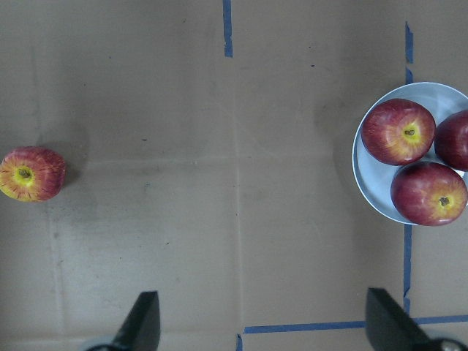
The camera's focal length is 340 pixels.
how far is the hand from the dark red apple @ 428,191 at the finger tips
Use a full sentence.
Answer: The distance from the fingertips to the dark red apple @ 428,191 is 31.0 cm.
